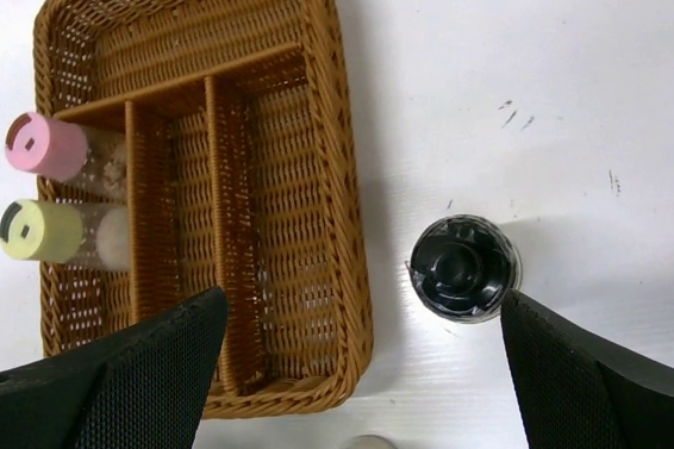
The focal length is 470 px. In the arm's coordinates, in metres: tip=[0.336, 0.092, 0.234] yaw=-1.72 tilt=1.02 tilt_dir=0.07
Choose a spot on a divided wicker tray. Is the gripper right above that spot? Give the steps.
Divided wicker tray: pixel (186, 39)
Where the gripper would land: (438, 296)
Error right in the image ≈ -0.265 m
Error up in the image ≈ 0.244 m
Image right, in the arm's axes = (cos(yaw), sin(yaw)) = (cos(-1.72), sin(-1.72)) = (-0.149, -0.989)
Image up, in the arm's axes = (-sin(yaw), cos(yaw)) = (0.989, -0.149)
Move = error right × image right + error up × image up = -0.265 × (-0.149, -0.989) + 0.244 × (0.989, -0.149) = (0.281, 0.226) m
Goal = tip + move = (0.336, 0.092) + (0.281, 0.226) = (0.617, 0.318) m
Distance to move = √(0.281² + 0.226²) = 0.361 m
Lined up (within 0.02 m)? 0.361 ≥ 0.02, so no
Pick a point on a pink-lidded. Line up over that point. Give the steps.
Pink-lidded: pixel (45, 147)
Where the gripper would land: (438, 296)
Error right in the image ≈ -0.296 m
Error up in the image ≈ 0.109 m
Image right, in the arm's axes = (cos(yaw), sin(yaw)) = (cos(-1.72), sin(-1.72)) = (-0.149, -0.989)
Image up, in the arm's axes = (-sin(yaw), cos(yaw)) = (0.989, -0.149)
Move = error right × image right + error up × image up = -0.296 × (-0.149, -0.989) + 0.109 × (0.989, -0.149) = (0.152, 0.277) m
Goal = tip + move = (0.336, 0.092) + (0.152, 0.277) = (0.488, 0.369) m
Distance to move = √(0.152² + 0.277²) = 0.316 m
Lined up already (within 0.02 m)? 0.316 ≥ 0.02, so no
